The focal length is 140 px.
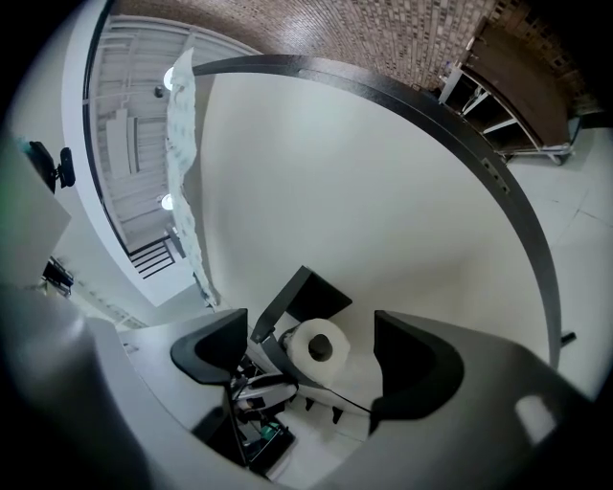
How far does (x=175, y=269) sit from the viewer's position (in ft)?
7.016

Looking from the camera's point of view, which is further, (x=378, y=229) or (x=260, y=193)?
(x=260, y=193)

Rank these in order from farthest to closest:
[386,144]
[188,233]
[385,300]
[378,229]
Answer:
[188,233] → [385,300] → [378,229] → [386,144]

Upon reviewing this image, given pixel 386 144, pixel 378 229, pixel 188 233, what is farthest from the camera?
pixel 188 233

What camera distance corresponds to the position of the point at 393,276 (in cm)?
15.6

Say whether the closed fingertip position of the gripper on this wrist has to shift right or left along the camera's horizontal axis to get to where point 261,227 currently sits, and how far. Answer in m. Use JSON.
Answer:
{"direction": "left", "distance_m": 0.074}

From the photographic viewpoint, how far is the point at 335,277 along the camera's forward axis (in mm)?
203

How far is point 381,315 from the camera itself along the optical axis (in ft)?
0.233

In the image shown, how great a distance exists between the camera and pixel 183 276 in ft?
6.991

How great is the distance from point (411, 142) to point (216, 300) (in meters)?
1.183

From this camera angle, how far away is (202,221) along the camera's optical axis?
404 mm

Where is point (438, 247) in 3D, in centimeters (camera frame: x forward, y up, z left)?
(11.7, -0.5, -13.1)

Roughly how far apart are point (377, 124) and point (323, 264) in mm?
177

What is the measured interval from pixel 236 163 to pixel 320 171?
16.3cm

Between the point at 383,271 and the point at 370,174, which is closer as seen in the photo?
the point at 370,174

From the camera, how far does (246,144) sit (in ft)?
0.614

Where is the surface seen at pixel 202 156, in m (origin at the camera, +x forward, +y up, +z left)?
(0.268, 0.203, 0.250)

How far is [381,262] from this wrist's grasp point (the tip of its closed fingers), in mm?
109

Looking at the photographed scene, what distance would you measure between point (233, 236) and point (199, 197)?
7.06 inches

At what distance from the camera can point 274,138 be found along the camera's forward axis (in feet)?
0.527

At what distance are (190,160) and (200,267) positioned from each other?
0.528m

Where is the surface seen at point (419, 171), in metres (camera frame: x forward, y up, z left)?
(0.103, 0.063, -0.098)

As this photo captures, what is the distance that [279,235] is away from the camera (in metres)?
0.229

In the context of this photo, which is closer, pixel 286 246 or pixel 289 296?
pixel 289 296

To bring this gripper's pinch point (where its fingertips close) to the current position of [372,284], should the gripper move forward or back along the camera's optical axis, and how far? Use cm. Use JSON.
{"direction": "forward", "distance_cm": 6.9}

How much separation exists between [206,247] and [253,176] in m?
0.427

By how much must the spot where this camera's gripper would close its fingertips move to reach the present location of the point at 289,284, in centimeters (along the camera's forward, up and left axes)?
(8.9, -0.6, 1.9)
